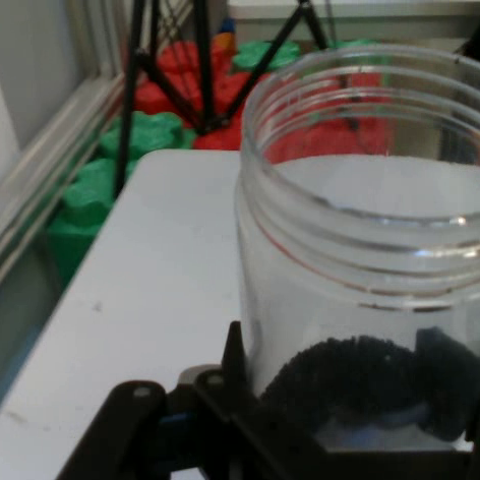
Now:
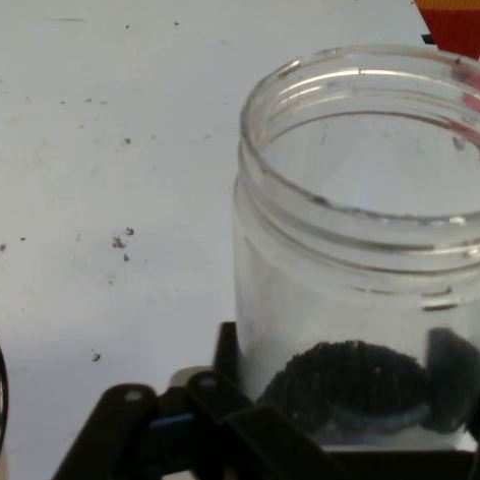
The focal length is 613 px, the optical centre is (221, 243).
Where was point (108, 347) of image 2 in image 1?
out of view
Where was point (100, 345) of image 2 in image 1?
out of view
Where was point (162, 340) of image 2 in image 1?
out of view
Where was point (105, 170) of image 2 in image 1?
hidden
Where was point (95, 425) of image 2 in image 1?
on the gripper
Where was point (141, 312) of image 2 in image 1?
out of view
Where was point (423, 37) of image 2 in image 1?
out of view
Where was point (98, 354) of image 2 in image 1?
out of view
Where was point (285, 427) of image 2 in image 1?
on the gripper
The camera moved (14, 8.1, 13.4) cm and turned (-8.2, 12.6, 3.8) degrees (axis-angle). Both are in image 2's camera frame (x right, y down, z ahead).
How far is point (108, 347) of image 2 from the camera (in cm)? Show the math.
Same point in image 1: out of view, so can't triangulate
Estimated depth: about 29.6 cm
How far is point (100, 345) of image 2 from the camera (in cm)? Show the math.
Same point in image 1: out of view, so can't triangulate
Estimated depth: about 29.7 cm
